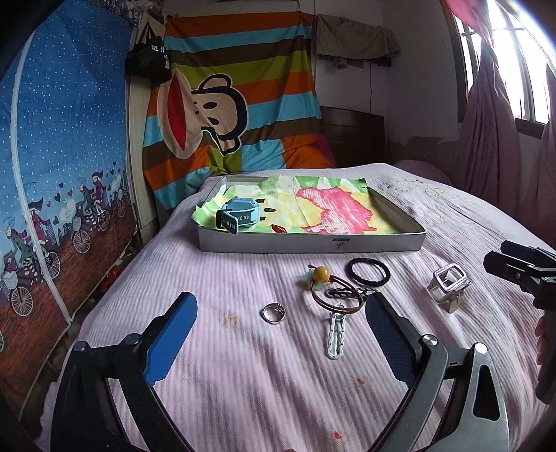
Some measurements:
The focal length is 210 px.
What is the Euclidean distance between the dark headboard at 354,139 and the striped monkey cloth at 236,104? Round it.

Approx. 40 inches.

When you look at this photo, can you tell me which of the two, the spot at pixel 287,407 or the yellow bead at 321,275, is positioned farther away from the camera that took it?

The yellow bead at 321,275.

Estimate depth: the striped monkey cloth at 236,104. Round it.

Approx. 52 inches.

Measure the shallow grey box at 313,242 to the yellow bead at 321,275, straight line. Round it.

Approx. 2 inches.

